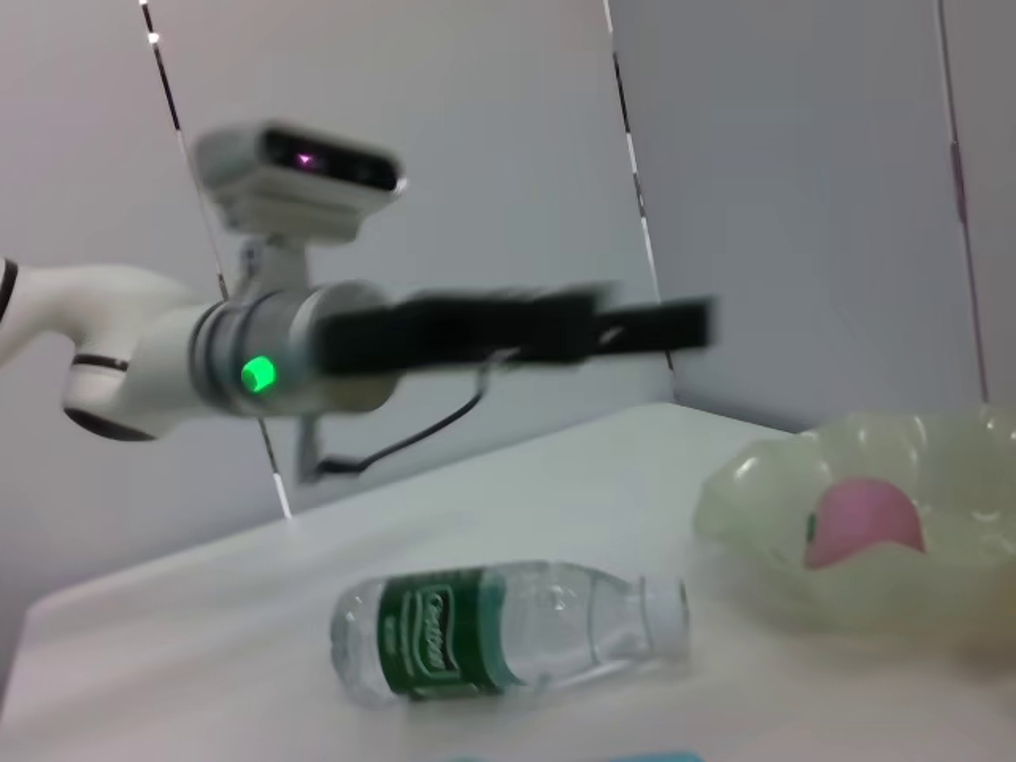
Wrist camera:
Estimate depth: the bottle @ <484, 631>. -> 46.5 cm
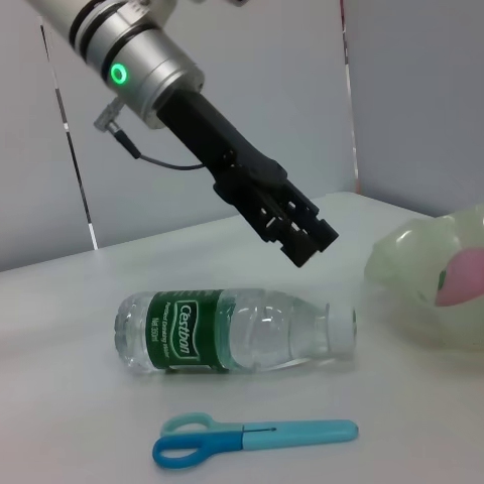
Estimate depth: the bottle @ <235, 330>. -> 43.6 cm
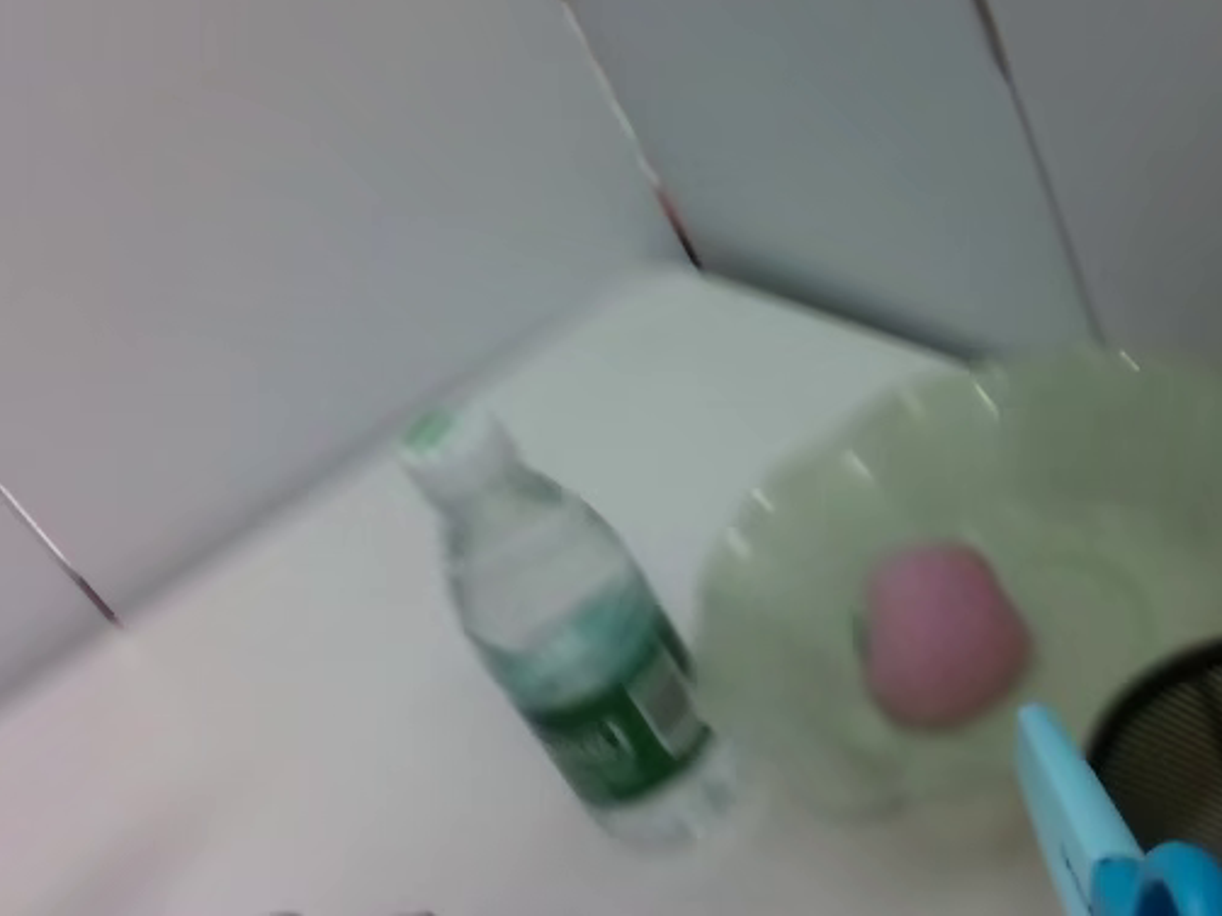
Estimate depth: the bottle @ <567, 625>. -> 47.3 cm
